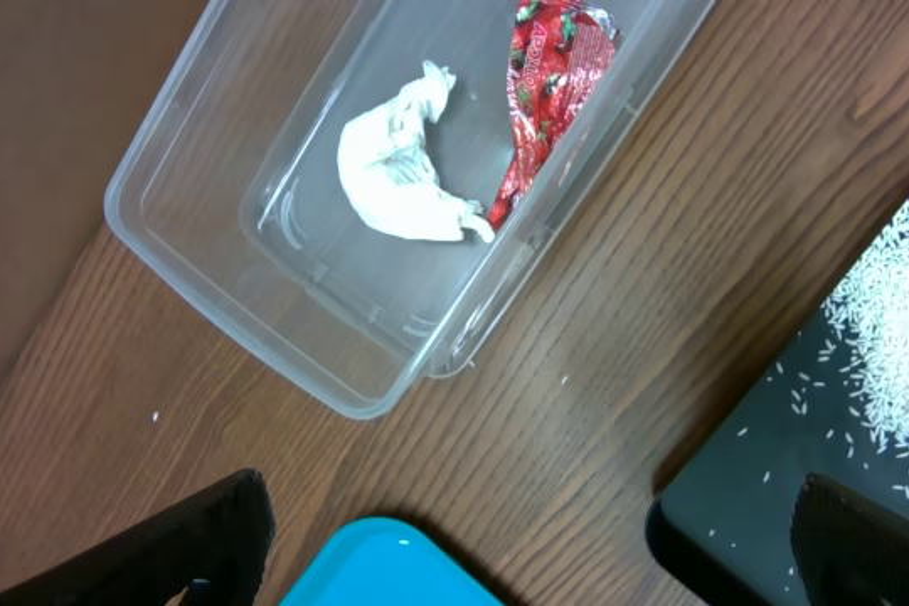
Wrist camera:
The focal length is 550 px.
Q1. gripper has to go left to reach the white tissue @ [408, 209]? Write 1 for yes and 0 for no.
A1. 1

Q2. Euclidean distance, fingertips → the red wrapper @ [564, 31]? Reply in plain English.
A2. Straight-line range from the fingertips to the red wrapper @ [564, 31]: 10.4in.

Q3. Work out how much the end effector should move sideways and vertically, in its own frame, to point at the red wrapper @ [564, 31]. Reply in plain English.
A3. The alignment correction needed for the red wrapper @ [564, 31] in the gripper's own frame is 0.7in right and 3.2in up.

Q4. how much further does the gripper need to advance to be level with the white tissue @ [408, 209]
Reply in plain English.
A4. The axial distance from the jaws to the white tissue @ [408, 209] is 9.1in.

